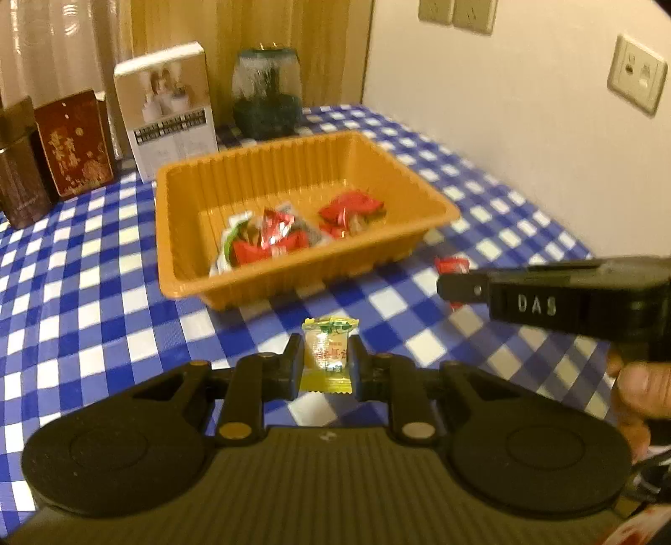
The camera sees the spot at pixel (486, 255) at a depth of 336 millimeters.
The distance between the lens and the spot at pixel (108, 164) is 381 millimeters.
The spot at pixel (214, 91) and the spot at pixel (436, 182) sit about 430 millimeters from each other.
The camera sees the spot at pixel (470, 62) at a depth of 421 millimeters.
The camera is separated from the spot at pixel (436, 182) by 448 millimeters.
